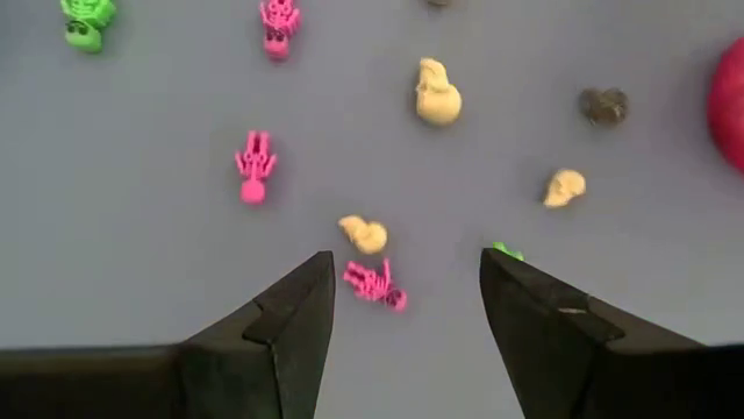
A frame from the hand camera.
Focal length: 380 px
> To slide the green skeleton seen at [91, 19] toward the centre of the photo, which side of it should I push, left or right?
left
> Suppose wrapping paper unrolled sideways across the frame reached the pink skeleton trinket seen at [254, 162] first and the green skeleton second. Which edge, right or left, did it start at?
right
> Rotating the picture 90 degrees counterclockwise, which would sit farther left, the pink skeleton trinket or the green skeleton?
the green skeleton
